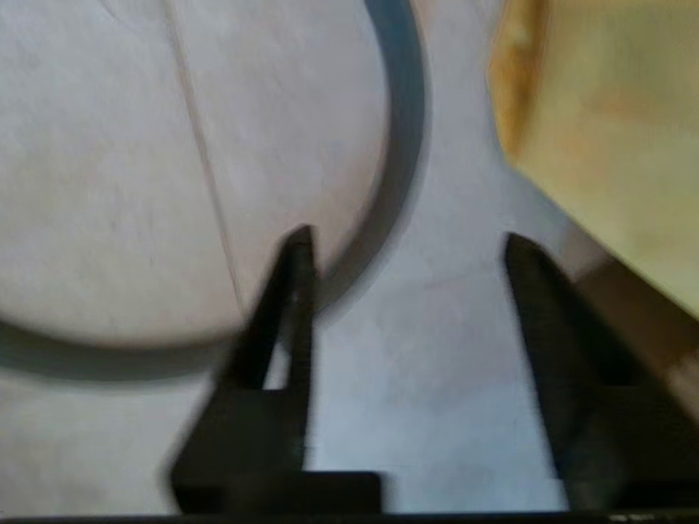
Query: How far are pixel x=183, y=332 and pixel x=500, y=496 from each other (cm)?
Result: 40.6 cm.
Query: How far are pixel x=72, y=166 and pixel x=396, y=30 from each other (cm)?
Result: 15.8 cm.
Query: How far are pixel x=680, y=359 and pixel x=497, y=332 from each other (cm)?
Result: 12.9 cm.
Query: What's the camera's distance to pixel x=183, y=332 (cm)?
Result: 26.5 cm.
Query: what is distance of pixel x=72, y=166 to the camera
(in cm)
Result: 20.8 cm.
Query: Depth reading at pixel x=396, y=30 (cm)?
Result: 22.4 cm.
